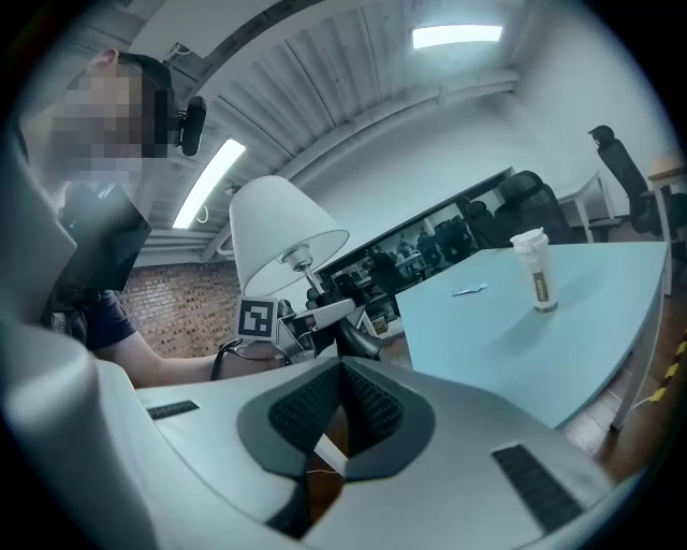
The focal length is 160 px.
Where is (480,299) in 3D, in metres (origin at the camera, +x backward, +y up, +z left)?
(-0.494, -0.100, -0.511)

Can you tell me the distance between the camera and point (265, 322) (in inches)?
8.20

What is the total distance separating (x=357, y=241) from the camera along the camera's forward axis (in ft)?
7.392

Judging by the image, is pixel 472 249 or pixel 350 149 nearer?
pixel 350 149

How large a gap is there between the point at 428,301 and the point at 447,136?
2.530m

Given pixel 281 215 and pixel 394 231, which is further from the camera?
pixel 394 231

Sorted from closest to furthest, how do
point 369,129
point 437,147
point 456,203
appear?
1. point 369,129
2. point 437,147
3. point 456,203

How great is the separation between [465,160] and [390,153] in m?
1.087

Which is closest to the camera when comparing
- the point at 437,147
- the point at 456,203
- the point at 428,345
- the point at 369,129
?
the point at 428,345

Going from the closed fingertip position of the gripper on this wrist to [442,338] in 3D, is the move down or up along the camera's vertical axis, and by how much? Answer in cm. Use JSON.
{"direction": "down", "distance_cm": 15.2}

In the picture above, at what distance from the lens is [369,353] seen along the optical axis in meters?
0.255

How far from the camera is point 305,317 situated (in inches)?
9.47

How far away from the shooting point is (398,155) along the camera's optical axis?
76.13 inches

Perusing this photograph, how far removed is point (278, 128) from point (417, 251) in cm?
249.1

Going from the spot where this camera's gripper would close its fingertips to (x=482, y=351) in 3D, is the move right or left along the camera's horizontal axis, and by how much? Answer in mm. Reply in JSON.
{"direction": "right", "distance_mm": 333}

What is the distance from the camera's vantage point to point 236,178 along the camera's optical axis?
70.22 inches

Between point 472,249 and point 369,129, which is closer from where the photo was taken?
point 369,129

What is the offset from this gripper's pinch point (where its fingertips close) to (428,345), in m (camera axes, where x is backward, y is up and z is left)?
(-0.336, -0.173, -0.272)

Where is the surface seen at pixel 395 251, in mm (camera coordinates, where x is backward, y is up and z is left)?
(-2409, 313, -803)

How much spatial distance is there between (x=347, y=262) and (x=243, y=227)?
242.5 centimetres

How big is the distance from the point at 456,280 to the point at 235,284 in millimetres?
3136

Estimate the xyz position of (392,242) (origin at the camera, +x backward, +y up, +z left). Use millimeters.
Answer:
(-2396, 460, -751)

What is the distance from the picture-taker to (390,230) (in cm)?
211.5

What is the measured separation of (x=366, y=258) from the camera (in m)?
2.521

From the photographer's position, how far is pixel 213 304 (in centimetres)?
205.7

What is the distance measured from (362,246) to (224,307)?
2.351 meters

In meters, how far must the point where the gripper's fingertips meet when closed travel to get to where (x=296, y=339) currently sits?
0.141
